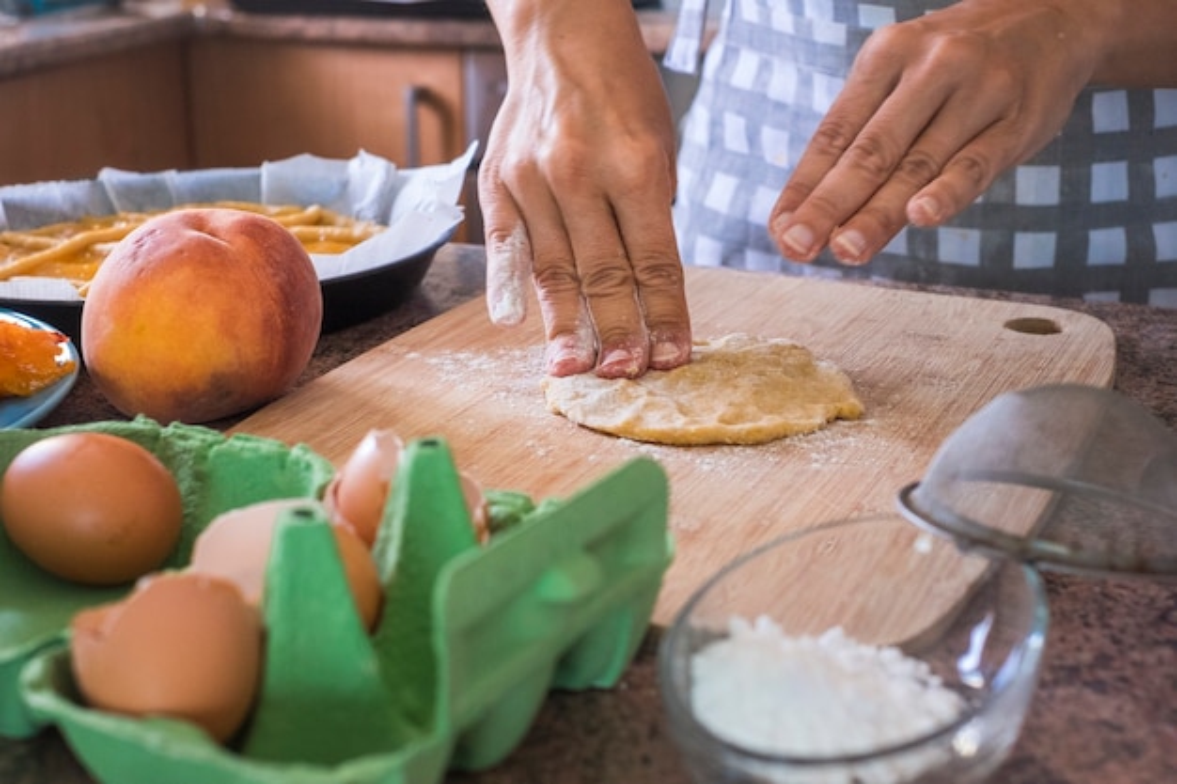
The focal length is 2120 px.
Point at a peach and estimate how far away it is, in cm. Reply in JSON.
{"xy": [202, 316], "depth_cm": 68.2}
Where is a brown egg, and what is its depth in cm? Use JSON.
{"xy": [172, 653], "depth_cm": 47.6}
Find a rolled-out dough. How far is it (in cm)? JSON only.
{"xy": [713, 397], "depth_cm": 72.5}
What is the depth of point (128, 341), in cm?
68.2
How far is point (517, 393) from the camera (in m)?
0.745
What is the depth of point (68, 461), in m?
0.545
